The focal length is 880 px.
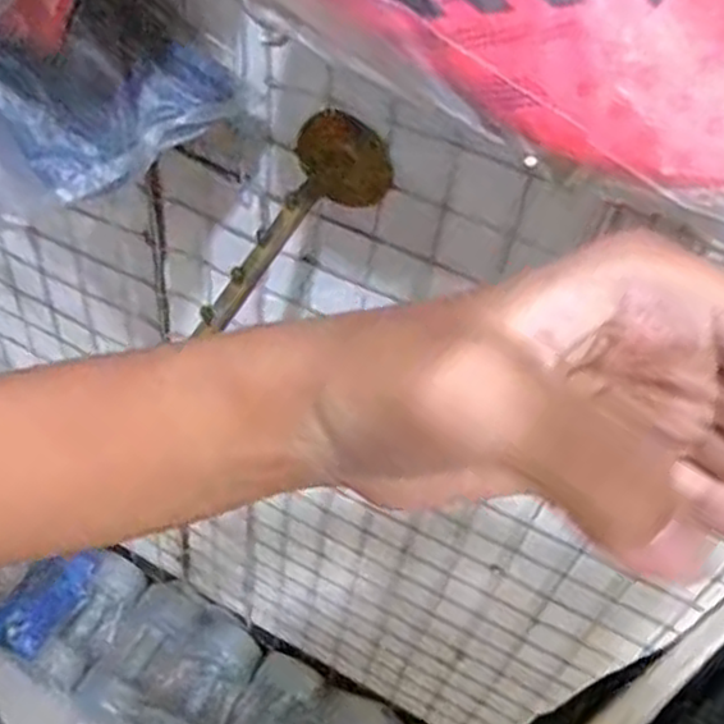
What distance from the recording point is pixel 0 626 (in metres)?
1.249

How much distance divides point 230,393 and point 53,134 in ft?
1.184

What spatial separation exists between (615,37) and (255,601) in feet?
3.675

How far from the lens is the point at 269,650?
1324 millimetres

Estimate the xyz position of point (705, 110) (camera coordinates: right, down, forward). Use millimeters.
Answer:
(112, -83, 311)

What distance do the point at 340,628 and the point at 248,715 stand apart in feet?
0.843

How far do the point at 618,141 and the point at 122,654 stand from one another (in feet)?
4.035

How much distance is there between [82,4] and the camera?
1.797ft

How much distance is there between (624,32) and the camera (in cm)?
30.4

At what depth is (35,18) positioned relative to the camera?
0.530 metres

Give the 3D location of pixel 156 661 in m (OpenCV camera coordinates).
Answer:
(-0.326, 0.472, 1.323)

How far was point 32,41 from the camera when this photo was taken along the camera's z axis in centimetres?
52.0

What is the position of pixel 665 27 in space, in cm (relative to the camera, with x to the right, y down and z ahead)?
(9.6, -10.8, 30.5)

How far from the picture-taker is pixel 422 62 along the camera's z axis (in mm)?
342

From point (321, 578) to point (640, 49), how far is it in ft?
2.936

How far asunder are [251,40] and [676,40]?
37.4 centimetres

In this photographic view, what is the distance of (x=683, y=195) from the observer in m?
0.318

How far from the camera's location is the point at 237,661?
1.322 m
